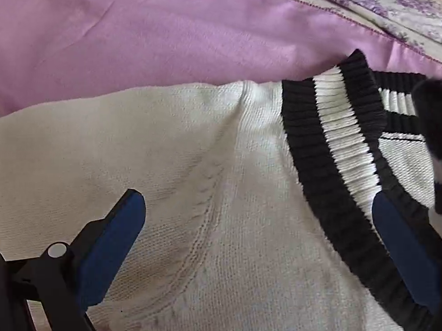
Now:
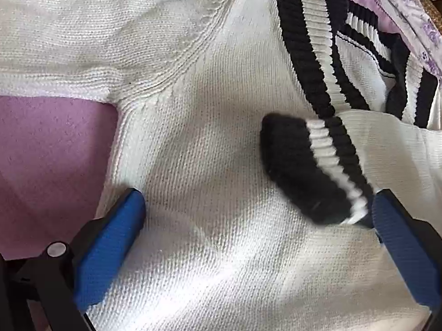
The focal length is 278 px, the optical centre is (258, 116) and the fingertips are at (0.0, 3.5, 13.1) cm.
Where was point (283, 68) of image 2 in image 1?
[313, 243]
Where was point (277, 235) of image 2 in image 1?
out of view
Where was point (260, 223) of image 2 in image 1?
out of view
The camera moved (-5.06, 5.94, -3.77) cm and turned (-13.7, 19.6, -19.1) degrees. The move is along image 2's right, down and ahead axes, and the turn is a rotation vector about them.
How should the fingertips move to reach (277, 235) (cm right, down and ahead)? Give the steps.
Same point in image 1: out of view, so can't triangulate
Depth by eye ≈ 12.2 cm
Right of the camera ≈ 0.9 cm
Down from the camera ≈ 5.6 cm
Offset = (right, down, depth) − fingertips = (0.9, 5.6, 12.2) − (0.0, 3.5, 13.1) = (0.9, 2.1, -0.9) cm
Between the fingers? no
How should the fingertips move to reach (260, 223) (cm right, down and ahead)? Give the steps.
Same point in image 1: out of view, so can't triangulate
Depth by eye ≈ 11.9 cm
Right of the camera ≈ 0.1 cm
Down from the camera ≈ 4.9 cm
Offset = (right, down, depth) − fingertips = (0.1, 4.9, 11.9) − (0.0, 3.5, 13.1) = (0.1, 1.4, -1.2) cm
Between the fingers? maybe
